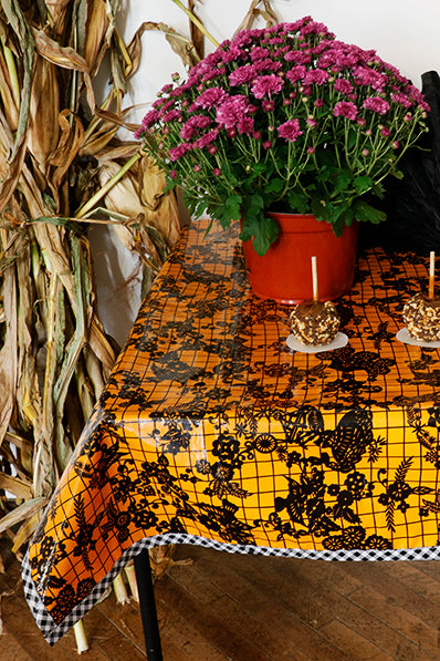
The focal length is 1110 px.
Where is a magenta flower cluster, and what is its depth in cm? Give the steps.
Pixel: (281, 116)
Edge pixels: (137, 136), (422, 96)
Size in the image = √((422 - 137)² + (136 - 96)²) = 288 px
True size ≈ 50.5 cm
Distance from the camera = focal length · true size / size in the image = 1110 · 50.5 / 288 = 194.6 cm
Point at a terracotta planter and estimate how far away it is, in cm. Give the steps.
Pixel: (296, 260)
Edge pixels: (248, 274), (356, 247)
Size in the image = √((356 - 248)² + (274 - 247)²) = 111 px
True size ≈ 20.7 cm
Distance from the camera = focal length · true size / size in the image = 1110 · 20.7 / 111 = 207.0 cm
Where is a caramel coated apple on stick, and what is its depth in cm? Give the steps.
Pixel: (314, 318)
Edge pixels: (314, 256), (315, 346)
Size in the image = √((315 - 314)² + (346 - 256)²) = 90 px
True size ≈ 15.2 cm
Distance from the camera = focal length · true size / size in the image = 1110 · 15.2 / 90 = 187.5 cm
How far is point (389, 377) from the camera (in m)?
1.809
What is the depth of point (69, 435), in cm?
258.7
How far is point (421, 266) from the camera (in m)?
2.210
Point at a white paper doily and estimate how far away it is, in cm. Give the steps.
Pixel: (308, 349)
Edge pixels: (287, 346), (347, 342)
Size in the image = √((347 - 287)² + (346 - 342)²) = 60 px
True size ≈ 10.4 cm
Distance from the camera = focal length · true size / size in the image = 1110 · 10.4 / 60 = 192.4 cm
